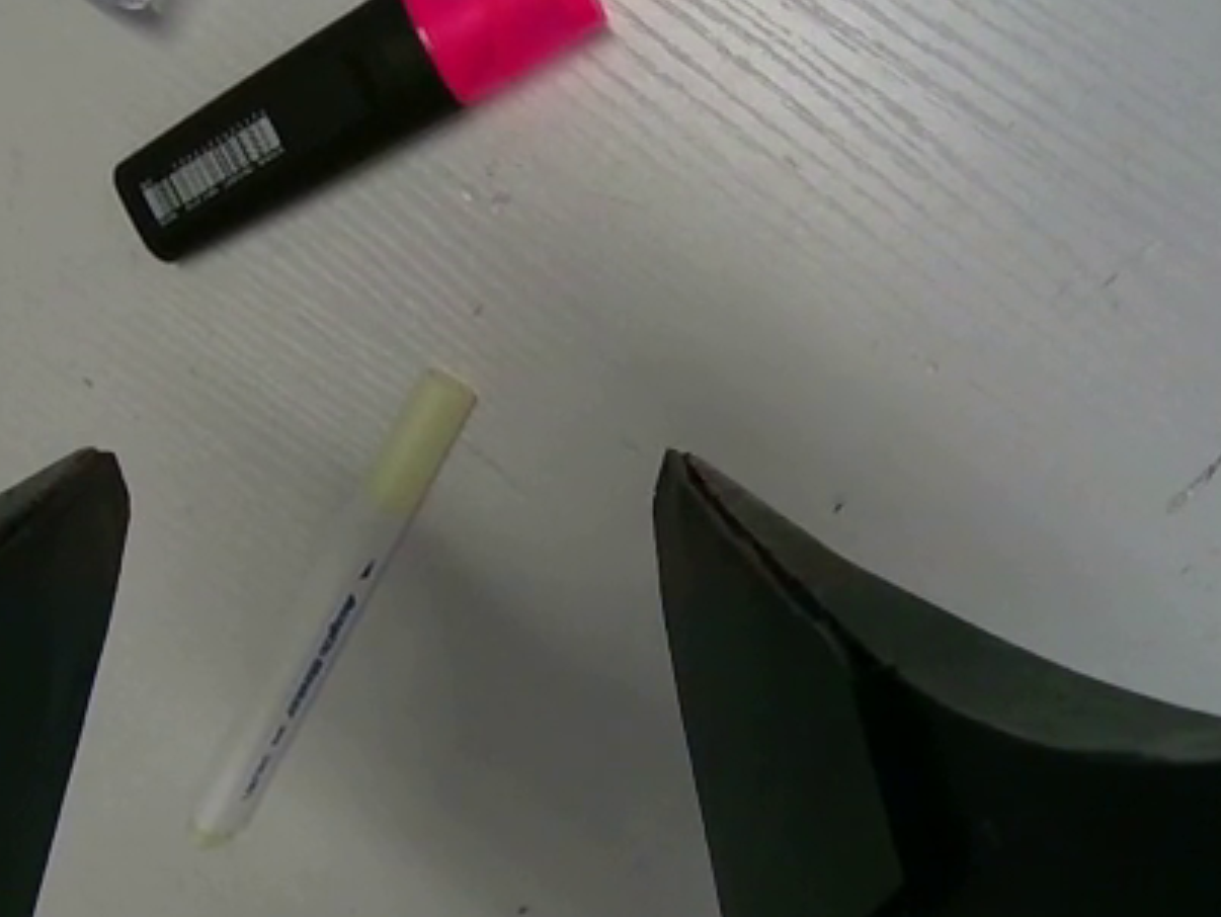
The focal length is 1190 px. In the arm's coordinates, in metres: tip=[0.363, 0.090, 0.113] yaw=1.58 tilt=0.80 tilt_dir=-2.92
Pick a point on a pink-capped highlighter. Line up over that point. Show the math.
Pink-capped highlighter: pixel (454, 34)
Where the gripper would land: (512, 379)
Offset right in the image ≈ -0.009 m
Offset up in the image ≈ 0.068 m
Image right, in the arm's axes = (cos(yaw), sin(yaw)) = (cos(1.58), sin(1.58)) = (-0.009, 1.000)
Image up, in the arm's axes = (-sin(yaw), cos(yaw)) = (-1.000, -0.009)
Move = offset right · image right + offset up · image up = -0.009 · (-0.009, 1.000) + 0.068 · (-1.000, -0.009) = (-0.068, -0.010) m
Target = tip + move = (0.363, 0.090) + (-0.068, -0.010) = (0.295, 0.080) m
Length of the move = √((-0.068)² + (-0.010)²) = 0.069 m
Lined up before moving (within 0.02 m)? 0.069 ≥ 0.02, so no
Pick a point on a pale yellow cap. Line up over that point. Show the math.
Pale yellow cap: pixel (426, 429)
Where the gripper would land: (512, 379)
Offset right in the image ≈ -0.018 m
Offset up in the image ≈ -0.011 m
Image right, in the arm's axes = (cos(yaw), sin(yaw)) = (cos(1.58), sin(1.58)) = (-0.009, 1.000)
Image up, in the arm's axes = (-sin(yaw), cos(yaw)) = (-1.000, -0.009)
Move = offset right · image right + offset up · image up = -0.018 · (-0.009, 1.000) + (-0.011) · (-1.000, -0.009) = (0.011, -0.018) m
Target = tip + move = (0.363, 0.090) + (0.011, -0.018) = (0.374, 0.072) m
Length of the move = √(0.011² + (-0.018)²) = 0.021 m
Lined up before moving (within 0.02 m)? 0.021 ≥ 0.02, so no
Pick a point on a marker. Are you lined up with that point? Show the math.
Marker: pixel (365, 535)
Where the gripper would land: (512, 379)
Offset right in the image ≈ -0.032 m
Offset up in the image ≈ -0.036 m
Image right, in the arm's axes = (cos(yaw), sin(yaw)) = (cos(1.58), sin(1.58)) = (-0.009, 1.000)
Image up, in the arm's axes = (-sin(yaw), cos(yaw)) = (-1.000, -0.009)
Move = offset right · image right + offset up · image up = -0.032 · (-0.009, 1.000) + (-0.036) · (-1.000, -0.009) = (0.036, -0.032) m
Target = tip + move = (0.363, 0.090) + (0.036, -0.032) = (0.399, 0.058) m
Length of the move = √(0.036² + (-0.032)²) = 0.048 m
Lined up (within 0.02 m)? 0.048 ≥ 0.02, so no
